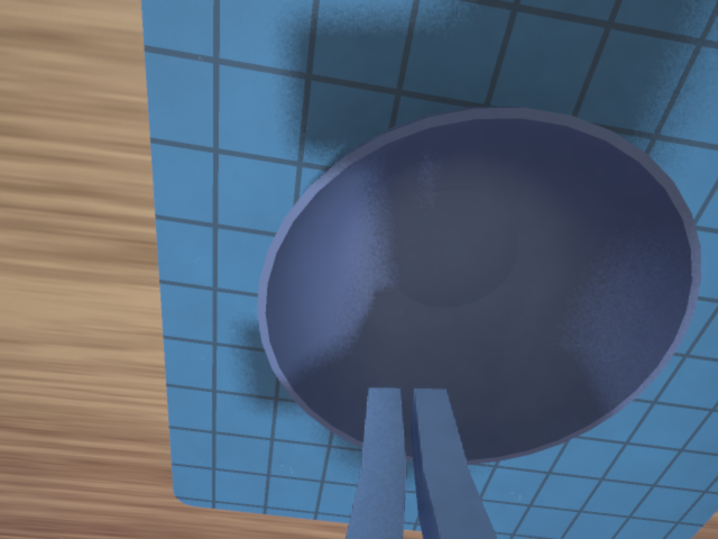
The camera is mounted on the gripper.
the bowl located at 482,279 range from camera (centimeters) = 23.2
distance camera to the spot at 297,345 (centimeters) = 20.4
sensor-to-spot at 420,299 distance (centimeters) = 23.8
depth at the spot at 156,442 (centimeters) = 30.5
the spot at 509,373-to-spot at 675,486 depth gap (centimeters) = 8.4
